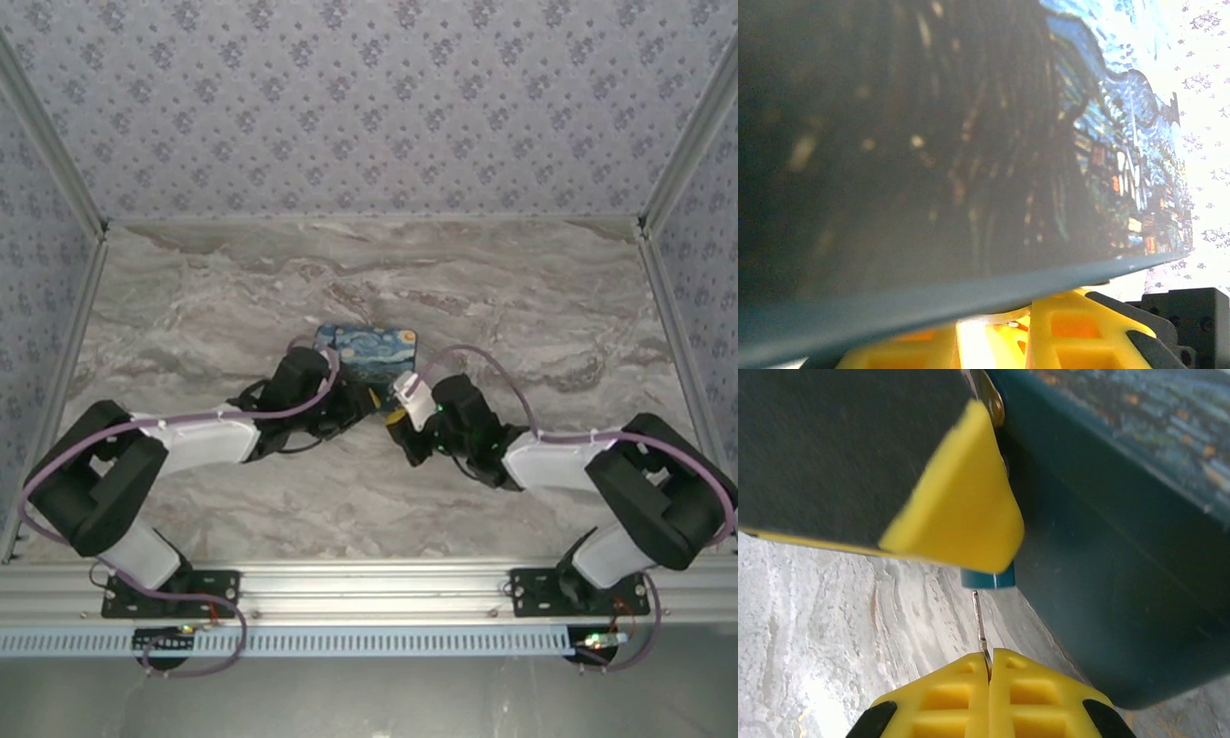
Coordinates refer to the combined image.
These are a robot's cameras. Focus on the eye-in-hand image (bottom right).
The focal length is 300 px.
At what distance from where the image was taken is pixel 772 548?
0.187 metres

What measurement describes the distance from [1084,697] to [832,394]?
75 millimetres

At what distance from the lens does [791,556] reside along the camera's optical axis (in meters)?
0.182

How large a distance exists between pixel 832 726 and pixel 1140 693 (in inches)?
5.06

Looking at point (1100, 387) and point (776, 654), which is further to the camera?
point (776, 654)

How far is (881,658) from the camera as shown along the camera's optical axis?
14.6cm

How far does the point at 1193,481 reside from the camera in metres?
0.046

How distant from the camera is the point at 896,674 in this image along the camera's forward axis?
14.1cm

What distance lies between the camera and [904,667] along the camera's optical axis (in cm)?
14.2

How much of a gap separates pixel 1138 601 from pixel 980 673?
0.042m

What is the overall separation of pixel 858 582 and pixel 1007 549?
0.116 metres

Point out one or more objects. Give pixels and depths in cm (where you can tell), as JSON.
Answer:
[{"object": "key", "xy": [980, 622]}, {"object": "tiny teal padlock", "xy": [988, 578], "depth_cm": 8.6}, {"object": "metal hasp", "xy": [988, 392], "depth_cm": 7.8}]

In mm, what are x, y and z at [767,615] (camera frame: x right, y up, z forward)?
(-121, -34, 165)

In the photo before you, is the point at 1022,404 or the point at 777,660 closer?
the point at 1022,404

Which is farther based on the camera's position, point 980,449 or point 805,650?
point 805,650

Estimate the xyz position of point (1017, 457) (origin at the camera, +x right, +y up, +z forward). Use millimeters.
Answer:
(9, 27, 85)

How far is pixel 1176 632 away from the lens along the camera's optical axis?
6.4 cm

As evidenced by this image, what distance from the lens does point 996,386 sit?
3.00 inches
